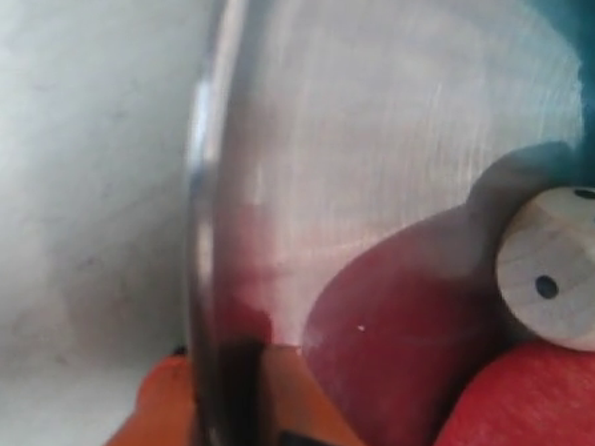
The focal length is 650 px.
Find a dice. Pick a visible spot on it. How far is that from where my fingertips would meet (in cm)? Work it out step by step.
Where the fingertips would meet: pixel (238, 393), depth ≈ 12.0 cm
Dice: pixel (581, 268), depth ≈ 14.1 cm
Ahead = object depth − fingertip depth = 14.1 − 12.0 = 2.1 cm
Right of the fingertips ≈ 7.3 cm
Down from the fingertips ≈ -2.1 cm
Straight-line distance = √(ahead² + right² + down²) = √(2.1² + 7.3² + (-2.1)²) = 7.9 cm
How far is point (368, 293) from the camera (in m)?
0.14
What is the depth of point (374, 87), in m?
0.13
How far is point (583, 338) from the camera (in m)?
0.14
